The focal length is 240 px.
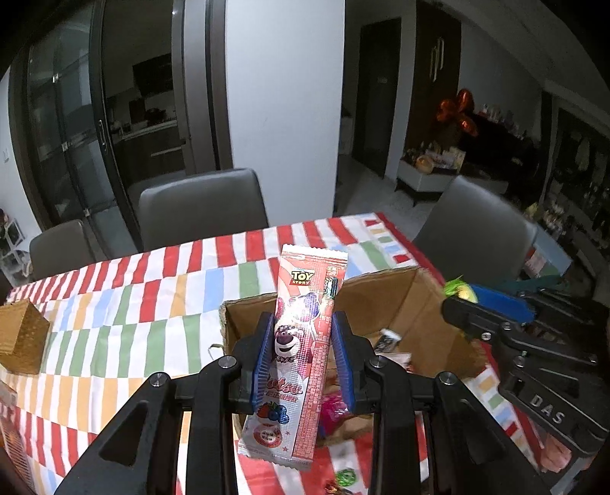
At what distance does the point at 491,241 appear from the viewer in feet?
1.80

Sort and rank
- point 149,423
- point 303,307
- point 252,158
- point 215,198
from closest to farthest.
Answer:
point 149,423 < point 303,307 < point 215,198 < point 252,158

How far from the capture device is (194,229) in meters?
0.60

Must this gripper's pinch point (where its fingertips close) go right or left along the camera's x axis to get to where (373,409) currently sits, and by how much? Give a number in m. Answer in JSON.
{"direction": "right", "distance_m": 0.024}

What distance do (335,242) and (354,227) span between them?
8.4 centimetres

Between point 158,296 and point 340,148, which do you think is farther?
point 340,148

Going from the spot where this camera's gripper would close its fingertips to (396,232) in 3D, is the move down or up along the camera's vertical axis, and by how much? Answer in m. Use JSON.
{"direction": "up", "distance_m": 0.102}

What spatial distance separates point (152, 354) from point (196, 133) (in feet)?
4.15

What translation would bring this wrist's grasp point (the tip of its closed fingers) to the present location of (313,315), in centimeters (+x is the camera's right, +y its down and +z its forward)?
(0.6, -0.6, -1.4)

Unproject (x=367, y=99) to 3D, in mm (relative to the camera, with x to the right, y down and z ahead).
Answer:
(871, -2129, 2508)

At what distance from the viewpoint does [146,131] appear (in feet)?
7.21

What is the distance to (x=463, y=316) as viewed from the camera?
0.357 ft

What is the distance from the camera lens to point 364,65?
2250mm

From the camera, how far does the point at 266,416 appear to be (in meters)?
0.09

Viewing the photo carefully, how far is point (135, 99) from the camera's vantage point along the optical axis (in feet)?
6.73

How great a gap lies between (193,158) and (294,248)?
1.45 m

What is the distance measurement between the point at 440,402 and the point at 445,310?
0.08m

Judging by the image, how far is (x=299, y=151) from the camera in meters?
1.19

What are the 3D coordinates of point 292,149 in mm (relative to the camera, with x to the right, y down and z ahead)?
(-50, -594, 1165)

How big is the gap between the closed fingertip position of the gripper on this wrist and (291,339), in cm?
2.1

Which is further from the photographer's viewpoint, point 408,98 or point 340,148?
point 340,148

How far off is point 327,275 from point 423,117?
257.5 centimetres

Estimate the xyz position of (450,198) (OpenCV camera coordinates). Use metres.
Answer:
(0.496, -0.202, 0.652)

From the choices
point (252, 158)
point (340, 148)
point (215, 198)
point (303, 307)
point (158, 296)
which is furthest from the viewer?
point (340, 148)

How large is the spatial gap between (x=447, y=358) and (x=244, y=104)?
3.972ft

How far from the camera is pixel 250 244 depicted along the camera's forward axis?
51.5 centimetres

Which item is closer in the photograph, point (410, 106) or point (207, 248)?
point (207, 248)
